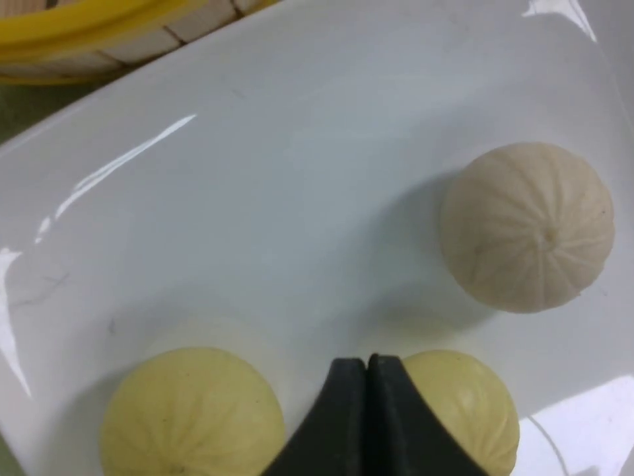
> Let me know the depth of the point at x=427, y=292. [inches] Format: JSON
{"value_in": 8.1}
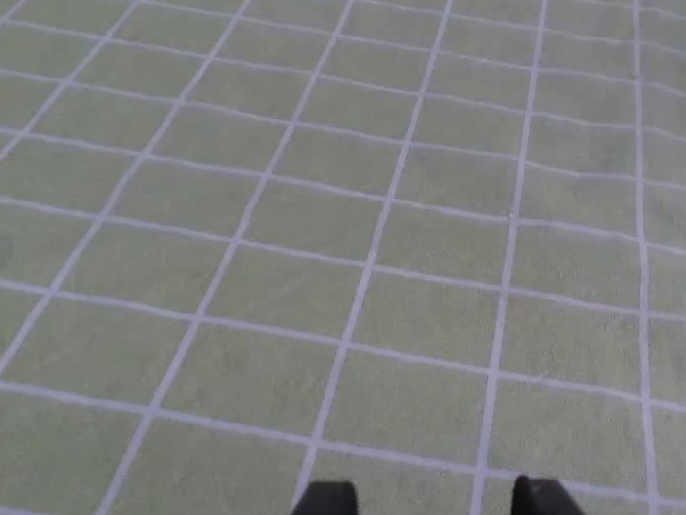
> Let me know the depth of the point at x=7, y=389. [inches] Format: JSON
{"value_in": 10.8}
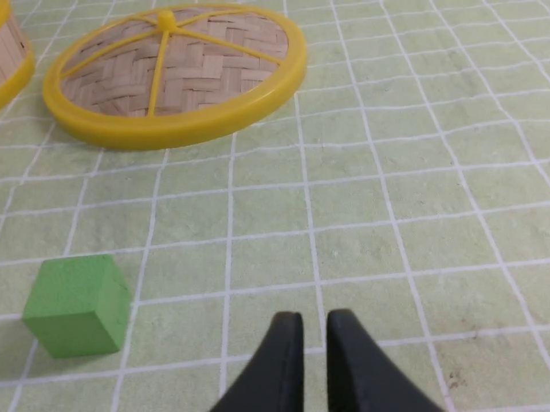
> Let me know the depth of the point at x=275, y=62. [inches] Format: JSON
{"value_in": 16.8}
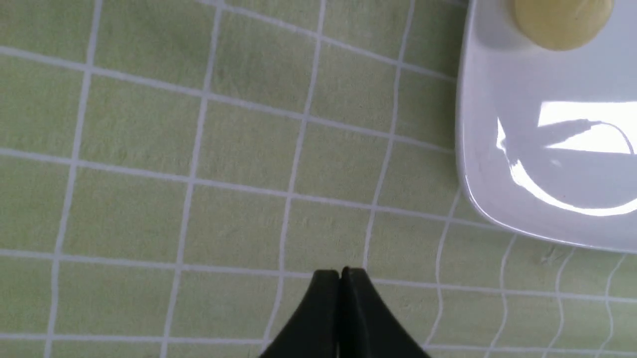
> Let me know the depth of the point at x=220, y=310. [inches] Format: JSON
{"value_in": 8.6}
